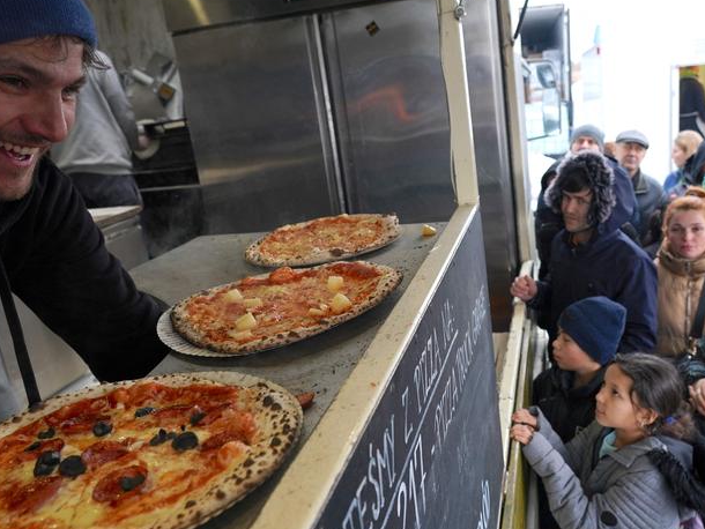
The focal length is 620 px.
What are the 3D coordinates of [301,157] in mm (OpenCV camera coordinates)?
(-356, -739, 4312)

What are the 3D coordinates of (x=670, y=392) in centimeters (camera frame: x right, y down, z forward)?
(111, 44, 219)

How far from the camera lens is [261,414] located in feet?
3.30

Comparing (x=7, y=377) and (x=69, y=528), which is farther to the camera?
(x=7, y=377)

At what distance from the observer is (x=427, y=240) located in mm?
1940

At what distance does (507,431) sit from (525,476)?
0.80ft

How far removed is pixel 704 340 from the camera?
2.87 metres

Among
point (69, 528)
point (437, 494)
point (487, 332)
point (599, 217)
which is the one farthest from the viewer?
point (599, 217)

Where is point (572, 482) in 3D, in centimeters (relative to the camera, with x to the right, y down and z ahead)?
(80, 80, 229)

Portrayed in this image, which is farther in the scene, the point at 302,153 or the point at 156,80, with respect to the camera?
the point at 156,80

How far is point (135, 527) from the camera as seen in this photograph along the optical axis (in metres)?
0.78

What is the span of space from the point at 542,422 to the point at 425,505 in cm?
147

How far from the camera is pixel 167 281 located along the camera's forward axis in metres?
1.94

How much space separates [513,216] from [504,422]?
2175 mm

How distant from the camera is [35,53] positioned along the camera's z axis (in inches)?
42.1

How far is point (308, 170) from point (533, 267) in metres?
1.72

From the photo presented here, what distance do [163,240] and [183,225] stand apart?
32 cm

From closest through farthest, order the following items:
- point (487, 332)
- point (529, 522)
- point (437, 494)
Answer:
point (437, 494)
point (487, 332)
point (529, 522)

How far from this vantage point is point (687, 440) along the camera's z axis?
228cm

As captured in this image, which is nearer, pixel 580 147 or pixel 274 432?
pixel 274 432

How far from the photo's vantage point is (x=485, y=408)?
6.13 ft

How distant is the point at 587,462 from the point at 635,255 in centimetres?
106

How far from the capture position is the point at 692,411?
8.34 ft
